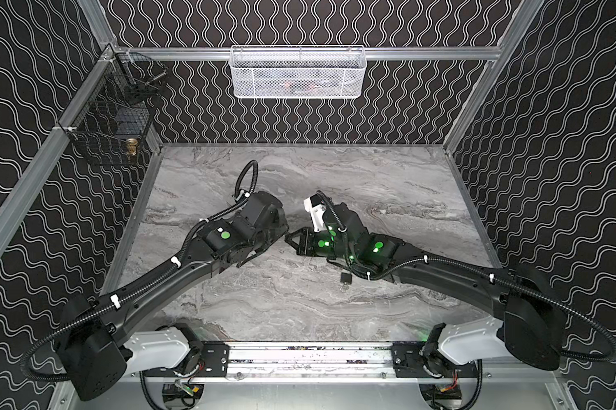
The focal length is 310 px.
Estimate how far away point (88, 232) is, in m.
0.849
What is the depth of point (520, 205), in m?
0.864
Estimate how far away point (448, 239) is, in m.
0.977
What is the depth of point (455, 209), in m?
1.040
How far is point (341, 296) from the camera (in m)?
0.861
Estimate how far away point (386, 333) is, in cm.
80.2
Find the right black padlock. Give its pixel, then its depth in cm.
(346, 281), 87.5 cm
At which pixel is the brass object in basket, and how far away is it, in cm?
(131, 142), 82.6 cm
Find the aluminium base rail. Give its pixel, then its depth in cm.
(247, 361), 76.9 cm
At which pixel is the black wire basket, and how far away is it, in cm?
(110, 123), 94.8 cm
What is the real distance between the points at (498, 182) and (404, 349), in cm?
59.3
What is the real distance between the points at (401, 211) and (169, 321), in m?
0.782
